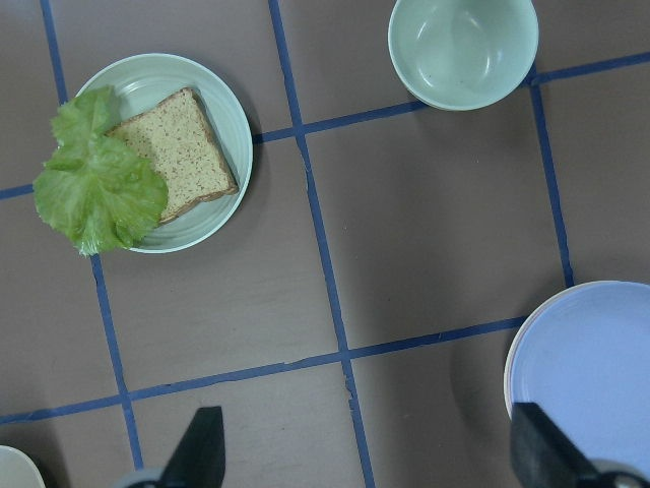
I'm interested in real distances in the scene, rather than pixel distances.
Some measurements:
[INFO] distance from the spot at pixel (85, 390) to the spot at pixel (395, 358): 34 cm
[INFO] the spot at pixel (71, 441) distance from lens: 51 cm
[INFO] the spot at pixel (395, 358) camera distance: 50 cm
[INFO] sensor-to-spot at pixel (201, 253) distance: 50 cm
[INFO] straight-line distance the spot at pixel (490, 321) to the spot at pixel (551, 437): 38 cm
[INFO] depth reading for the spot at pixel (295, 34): 49 cm
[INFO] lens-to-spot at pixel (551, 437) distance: 12 cm
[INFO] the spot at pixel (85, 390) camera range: 51 cm
